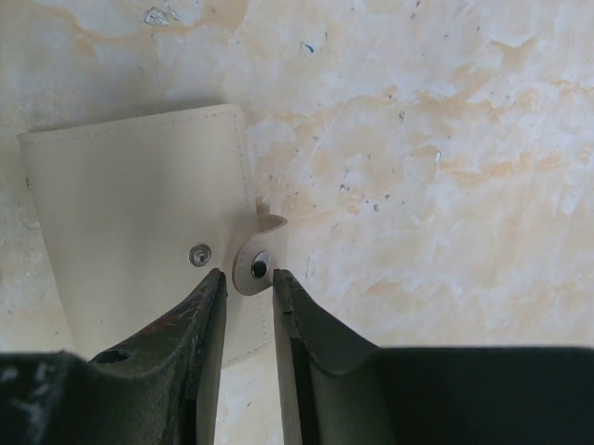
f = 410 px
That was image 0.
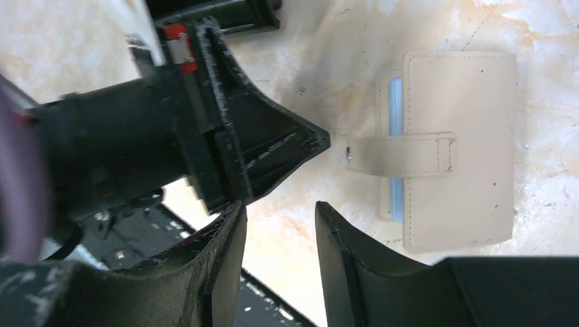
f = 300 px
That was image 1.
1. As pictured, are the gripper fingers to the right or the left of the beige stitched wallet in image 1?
left
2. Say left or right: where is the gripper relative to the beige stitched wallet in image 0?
right
